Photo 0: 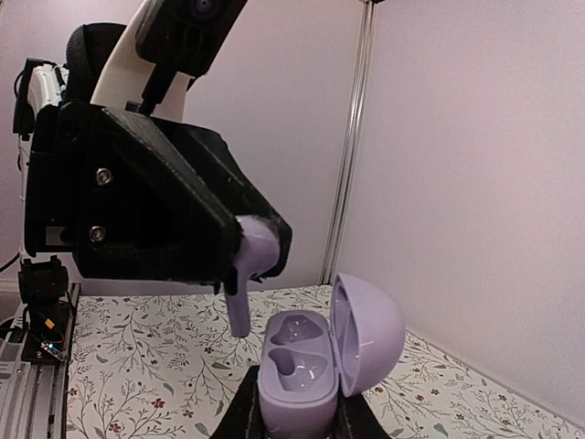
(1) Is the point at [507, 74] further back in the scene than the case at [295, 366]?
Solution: Yes
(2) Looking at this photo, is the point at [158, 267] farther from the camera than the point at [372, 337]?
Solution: Yes
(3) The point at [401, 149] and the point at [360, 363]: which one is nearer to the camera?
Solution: The point at [360, 363]
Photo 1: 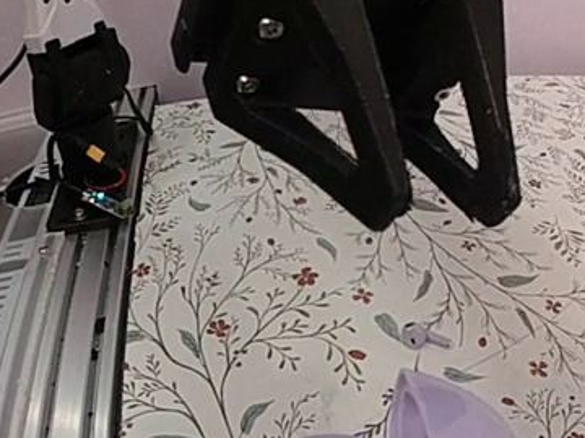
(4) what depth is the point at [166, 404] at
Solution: About 0.320 m
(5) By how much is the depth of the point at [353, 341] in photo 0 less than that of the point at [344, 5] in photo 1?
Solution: 0.064 m
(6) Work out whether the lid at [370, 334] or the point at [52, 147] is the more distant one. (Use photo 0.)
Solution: The point at [52, 147]
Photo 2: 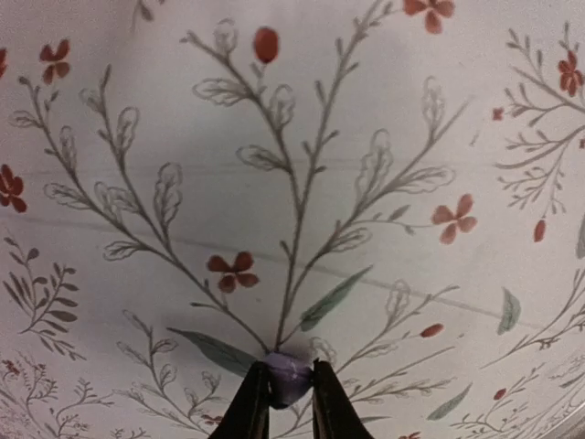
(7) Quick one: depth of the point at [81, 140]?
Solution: About 0.067 m
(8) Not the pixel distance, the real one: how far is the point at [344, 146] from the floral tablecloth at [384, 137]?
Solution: About 0.009 m
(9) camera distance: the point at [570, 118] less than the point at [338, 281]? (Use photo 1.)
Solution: No
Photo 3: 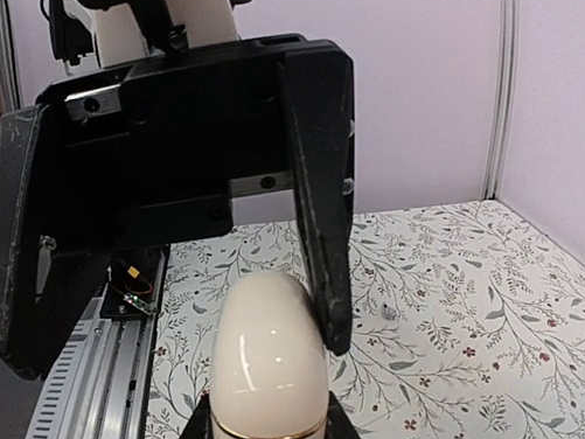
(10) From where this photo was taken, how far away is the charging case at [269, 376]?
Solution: About 0.062 m
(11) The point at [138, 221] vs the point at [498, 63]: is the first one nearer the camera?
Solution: Yes
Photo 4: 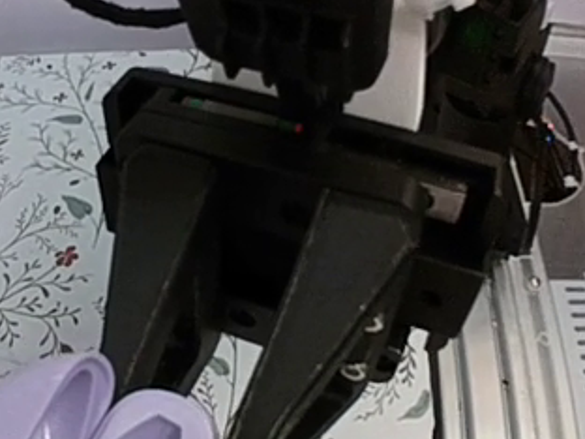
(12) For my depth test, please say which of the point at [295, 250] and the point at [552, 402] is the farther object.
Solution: The point at [552, 402]
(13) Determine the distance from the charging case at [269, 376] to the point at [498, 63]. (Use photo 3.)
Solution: About 0.915 m
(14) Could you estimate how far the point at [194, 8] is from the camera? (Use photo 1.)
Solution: About 0.164 m
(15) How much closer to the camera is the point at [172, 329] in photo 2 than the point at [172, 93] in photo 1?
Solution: 0.652 m
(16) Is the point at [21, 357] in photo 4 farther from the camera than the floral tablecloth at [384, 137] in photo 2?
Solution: Yes
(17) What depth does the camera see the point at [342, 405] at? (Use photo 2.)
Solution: About 0.067 m
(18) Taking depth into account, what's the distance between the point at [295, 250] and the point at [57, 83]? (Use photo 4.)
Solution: About 0.510 m
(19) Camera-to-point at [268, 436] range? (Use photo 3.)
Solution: About 0.058 m
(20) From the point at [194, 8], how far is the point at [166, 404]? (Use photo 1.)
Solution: About 0.242 m
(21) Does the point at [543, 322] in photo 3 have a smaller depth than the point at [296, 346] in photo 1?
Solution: No
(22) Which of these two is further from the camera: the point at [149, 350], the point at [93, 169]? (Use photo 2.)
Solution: The point at [149, 350]
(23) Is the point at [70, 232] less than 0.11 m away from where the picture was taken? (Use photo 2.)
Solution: Yes
